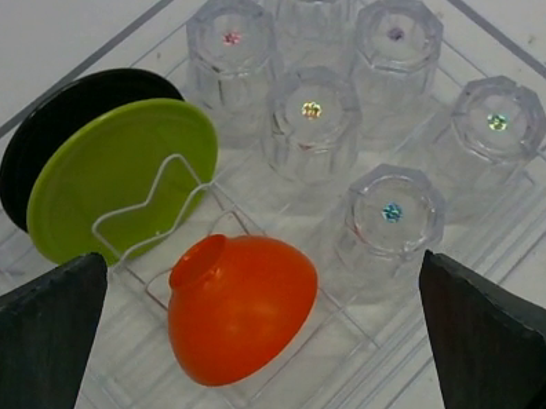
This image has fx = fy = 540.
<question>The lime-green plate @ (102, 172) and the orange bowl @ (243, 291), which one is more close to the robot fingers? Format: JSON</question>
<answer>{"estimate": "orange bowl"}</answer>
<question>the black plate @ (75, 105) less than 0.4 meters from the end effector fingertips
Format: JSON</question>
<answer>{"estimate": true}</answer>
